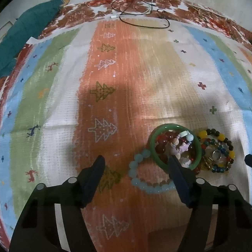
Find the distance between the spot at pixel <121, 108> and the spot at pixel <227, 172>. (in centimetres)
20.6 centimetres
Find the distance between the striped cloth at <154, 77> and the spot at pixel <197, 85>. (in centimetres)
8.6 centimetres
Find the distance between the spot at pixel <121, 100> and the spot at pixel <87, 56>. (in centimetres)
14.6 centimetres
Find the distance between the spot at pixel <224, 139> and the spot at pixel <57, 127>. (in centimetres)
27.2 centimetres
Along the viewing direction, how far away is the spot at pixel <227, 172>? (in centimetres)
13.1 centimetres
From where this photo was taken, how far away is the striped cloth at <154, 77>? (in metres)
0.197 metres
